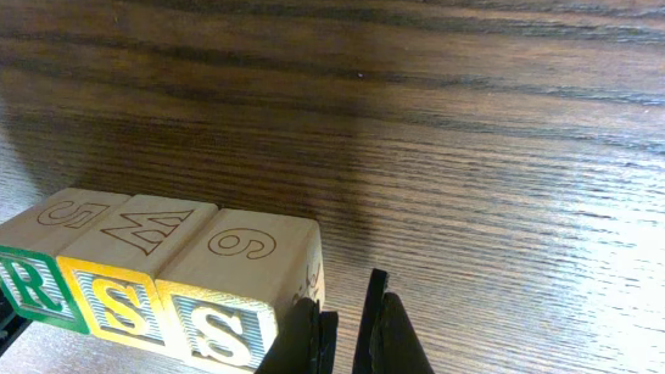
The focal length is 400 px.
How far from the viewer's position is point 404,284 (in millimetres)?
110

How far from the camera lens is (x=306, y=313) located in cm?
8.0

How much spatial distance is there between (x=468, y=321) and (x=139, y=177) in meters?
0.10

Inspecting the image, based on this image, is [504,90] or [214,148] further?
[214,148]

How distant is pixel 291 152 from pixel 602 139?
0.219 ft

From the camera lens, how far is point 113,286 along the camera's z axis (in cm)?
9.8

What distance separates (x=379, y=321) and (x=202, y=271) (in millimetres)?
43

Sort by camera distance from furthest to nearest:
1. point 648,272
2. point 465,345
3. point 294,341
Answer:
point 465,345, point 648,272, point 294,341

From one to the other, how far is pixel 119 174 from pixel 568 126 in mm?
121

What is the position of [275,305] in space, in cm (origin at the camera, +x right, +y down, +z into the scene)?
(-1.3, 2.6, 8.7)

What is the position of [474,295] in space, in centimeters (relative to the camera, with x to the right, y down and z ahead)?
(3.7, 2.8, 10.6)

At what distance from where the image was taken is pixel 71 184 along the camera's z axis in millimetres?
129

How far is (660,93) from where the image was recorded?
72 millimetres

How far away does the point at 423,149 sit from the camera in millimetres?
89

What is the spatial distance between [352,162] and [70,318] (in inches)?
3.67

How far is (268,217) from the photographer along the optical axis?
0.355 feet

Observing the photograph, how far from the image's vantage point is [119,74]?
10.2 cm

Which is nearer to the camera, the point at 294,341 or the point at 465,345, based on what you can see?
the point at 294,341

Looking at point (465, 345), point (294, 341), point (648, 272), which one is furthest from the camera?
point (465, 345)

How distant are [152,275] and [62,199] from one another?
5.2cm

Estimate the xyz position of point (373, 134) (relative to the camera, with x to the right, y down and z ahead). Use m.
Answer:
(0.009, -0.012, 0.091)

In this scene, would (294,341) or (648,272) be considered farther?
(648,272)

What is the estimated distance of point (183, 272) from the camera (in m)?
0.09
